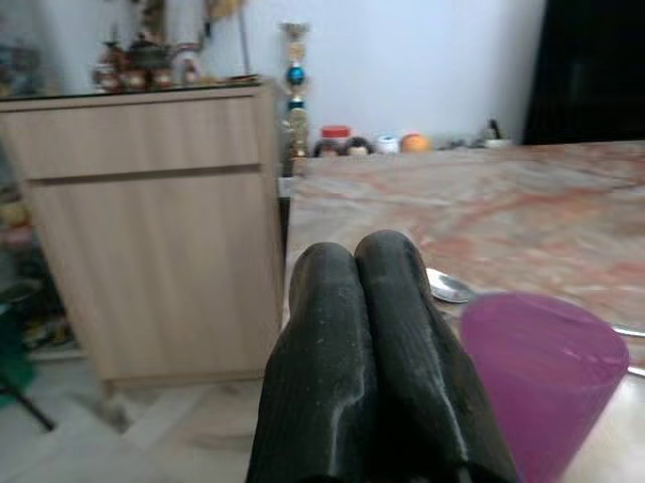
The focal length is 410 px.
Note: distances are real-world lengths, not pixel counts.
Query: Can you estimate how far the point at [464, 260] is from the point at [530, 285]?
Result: 7.4 cm
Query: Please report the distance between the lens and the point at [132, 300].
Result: 107.0 cm
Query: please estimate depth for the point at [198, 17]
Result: 111.3 cm
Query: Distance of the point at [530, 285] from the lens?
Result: 38.8 cm
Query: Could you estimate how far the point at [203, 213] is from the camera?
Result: 98.2 cm
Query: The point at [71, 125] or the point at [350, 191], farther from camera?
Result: the point at [71, 125]
